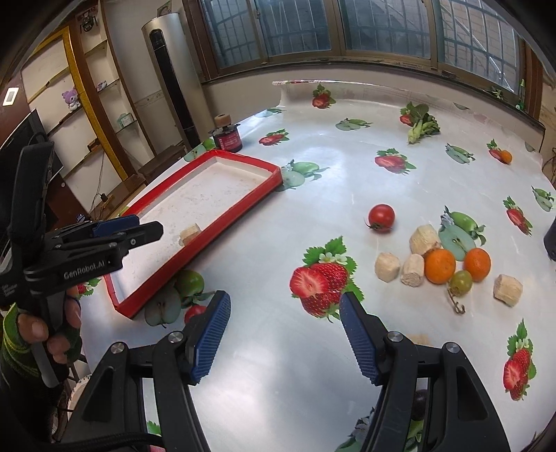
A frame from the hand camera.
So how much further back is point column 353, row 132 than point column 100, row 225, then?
It's 0.252 m farther away.
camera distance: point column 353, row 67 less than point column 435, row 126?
no
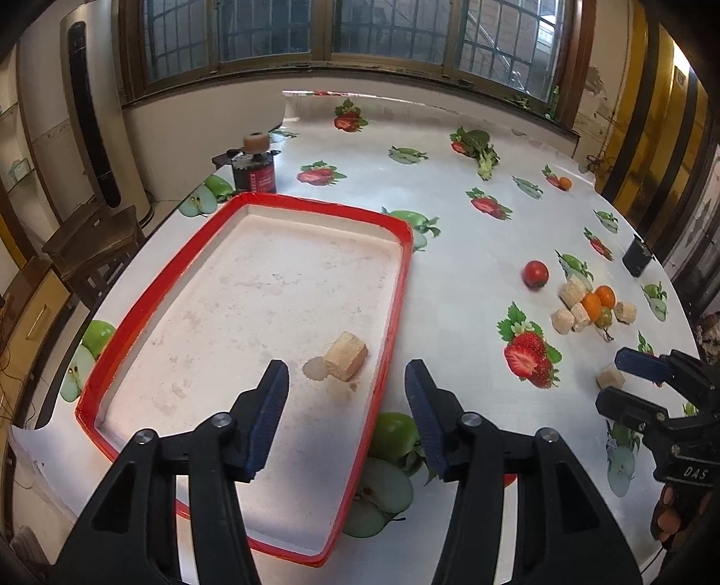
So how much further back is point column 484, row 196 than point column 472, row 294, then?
It's 0.139 m farther away.
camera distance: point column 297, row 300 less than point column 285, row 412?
no
